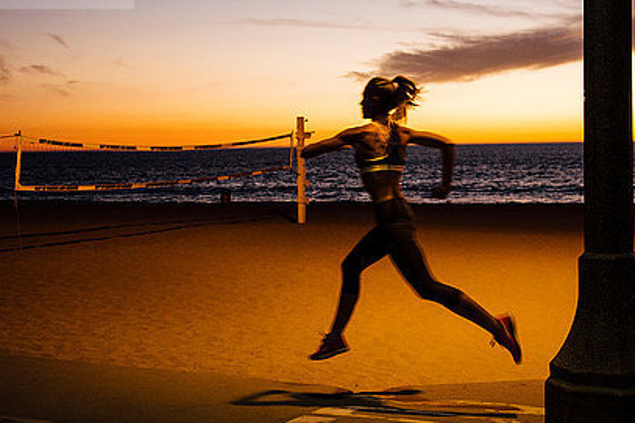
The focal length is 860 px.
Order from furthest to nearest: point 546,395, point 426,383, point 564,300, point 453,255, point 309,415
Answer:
point 453,255
point 564,300
point 426,383
point 309,415
point 546,395

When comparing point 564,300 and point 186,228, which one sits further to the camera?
point 186,228

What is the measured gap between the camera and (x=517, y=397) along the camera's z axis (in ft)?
18.9

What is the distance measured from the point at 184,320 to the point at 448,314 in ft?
9.58

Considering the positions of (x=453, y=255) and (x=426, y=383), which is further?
(x=453, y=255)

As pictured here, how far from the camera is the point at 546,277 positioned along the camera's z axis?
494 inches

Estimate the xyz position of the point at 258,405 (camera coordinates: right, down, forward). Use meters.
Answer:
(-0.39, 1.26, 5.63)

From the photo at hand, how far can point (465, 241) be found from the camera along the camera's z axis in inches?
732

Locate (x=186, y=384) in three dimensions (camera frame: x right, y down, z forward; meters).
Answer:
(-0.94, 1.25, 6.24)

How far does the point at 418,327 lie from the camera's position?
8837 mm

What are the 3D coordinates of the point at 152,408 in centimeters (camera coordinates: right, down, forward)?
(-106, 127, 559)

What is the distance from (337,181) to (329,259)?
203 feet

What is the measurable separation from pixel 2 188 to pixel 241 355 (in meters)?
70.1

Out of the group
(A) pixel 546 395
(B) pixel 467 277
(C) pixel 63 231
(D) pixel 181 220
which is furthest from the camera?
(D) pixel 181 220

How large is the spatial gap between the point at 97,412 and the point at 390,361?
106 inches

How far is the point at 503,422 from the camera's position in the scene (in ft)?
16.8

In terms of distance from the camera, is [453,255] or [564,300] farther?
[453,255]

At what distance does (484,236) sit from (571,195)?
106 ft

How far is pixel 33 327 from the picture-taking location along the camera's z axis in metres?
9.03

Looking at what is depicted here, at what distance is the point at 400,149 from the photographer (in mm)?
5651

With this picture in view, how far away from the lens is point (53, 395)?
5937 millimetres

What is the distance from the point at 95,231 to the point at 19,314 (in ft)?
40.8

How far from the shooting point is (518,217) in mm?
25786
